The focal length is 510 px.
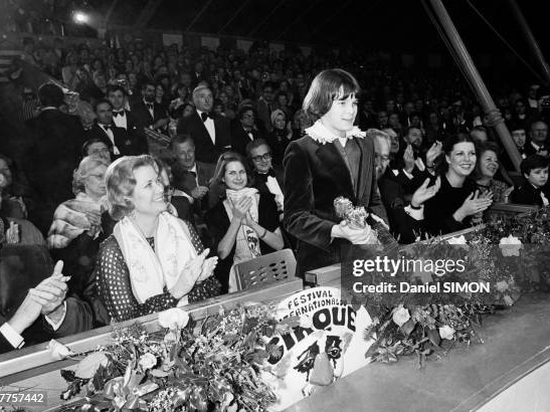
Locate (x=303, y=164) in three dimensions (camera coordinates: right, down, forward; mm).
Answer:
(194, -287, 3481)

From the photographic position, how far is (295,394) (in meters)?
2.26

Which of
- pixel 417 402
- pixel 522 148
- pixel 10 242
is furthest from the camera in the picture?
pixel 522 148

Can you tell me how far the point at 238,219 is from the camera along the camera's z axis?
3.57 m

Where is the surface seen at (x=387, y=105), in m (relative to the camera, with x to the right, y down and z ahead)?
(0.92, -0.82, 4.10)

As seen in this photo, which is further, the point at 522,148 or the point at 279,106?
the point at 522,148

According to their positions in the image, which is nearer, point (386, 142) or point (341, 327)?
point (341, 327)

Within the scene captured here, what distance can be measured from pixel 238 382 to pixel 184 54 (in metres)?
2.10

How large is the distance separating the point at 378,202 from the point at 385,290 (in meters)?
1.39

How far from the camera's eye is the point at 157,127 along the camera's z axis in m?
3.11

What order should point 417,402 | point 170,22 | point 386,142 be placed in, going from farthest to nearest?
point 386,142 → point 170,22 → point 417,402

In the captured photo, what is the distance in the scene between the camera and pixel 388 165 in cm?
406

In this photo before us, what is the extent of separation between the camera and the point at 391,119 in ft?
13.7

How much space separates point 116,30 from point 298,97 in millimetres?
1293

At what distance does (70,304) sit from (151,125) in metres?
1.13

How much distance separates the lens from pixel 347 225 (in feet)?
11.6

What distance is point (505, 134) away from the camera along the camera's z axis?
17.3 ft

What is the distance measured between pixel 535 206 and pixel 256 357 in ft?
10.3

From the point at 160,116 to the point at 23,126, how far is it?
0.79m

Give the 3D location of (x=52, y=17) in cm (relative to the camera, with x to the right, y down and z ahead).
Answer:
(-119, -101, 274)

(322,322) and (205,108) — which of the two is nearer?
(322,322)

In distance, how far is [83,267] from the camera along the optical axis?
281 cm

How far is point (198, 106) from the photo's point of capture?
334 centimetres
